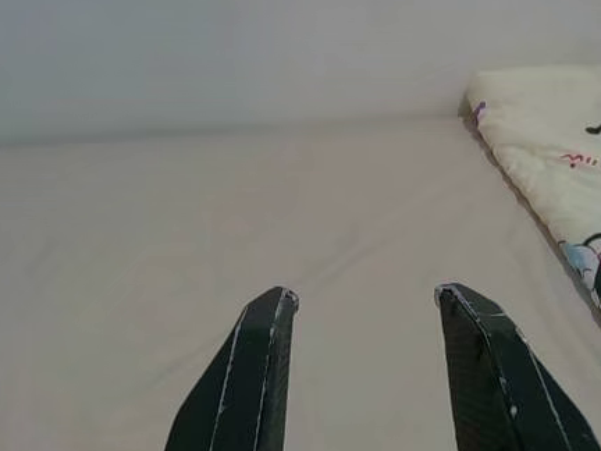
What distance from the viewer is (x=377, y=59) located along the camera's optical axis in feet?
2.862

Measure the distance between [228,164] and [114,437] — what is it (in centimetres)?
43.1

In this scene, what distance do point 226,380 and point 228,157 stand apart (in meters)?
0.785

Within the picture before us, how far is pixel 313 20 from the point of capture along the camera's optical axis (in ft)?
2.701

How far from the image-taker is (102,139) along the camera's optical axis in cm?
88.6

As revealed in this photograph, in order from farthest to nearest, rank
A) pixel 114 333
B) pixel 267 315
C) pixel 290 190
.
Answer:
pixel 290 190, pixel 114 333, pixel 267 315

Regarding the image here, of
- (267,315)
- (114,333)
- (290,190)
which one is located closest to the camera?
(267,315)

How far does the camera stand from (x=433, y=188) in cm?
80.0

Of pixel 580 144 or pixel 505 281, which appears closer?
pixel 505 281

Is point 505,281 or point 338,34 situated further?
point 338,34

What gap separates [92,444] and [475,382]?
19.39 inches

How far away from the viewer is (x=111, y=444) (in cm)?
50.4

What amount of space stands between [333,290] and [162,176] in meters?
0.321

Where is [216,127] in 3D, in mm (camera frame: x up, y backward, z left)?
(155, -902, 132)

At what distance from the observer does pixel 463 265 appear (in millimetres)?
678

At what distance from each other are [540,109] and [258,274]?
20.15 inches

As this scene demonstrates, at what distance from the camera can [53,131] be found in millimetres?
875

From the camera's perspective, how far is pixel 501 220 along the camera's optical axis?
0.743 metres

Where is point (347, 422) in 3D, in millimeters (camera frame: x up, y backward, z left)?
(-177, -518, -42)

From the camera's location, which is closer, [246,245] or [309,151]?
[246,245]

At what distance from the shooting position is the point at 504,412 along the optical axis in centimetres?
7.5

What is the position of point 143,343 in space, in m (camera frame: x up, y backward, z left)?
(-0.119, -0.590, 0.158)

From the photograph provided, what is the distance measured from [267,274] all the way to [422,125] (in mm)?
414
